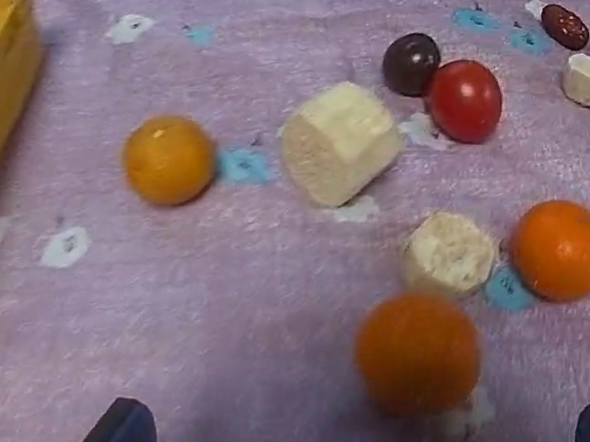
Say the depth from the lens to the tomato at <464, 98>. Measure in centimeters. 20.1
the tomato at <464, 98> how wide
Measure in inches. 1.1
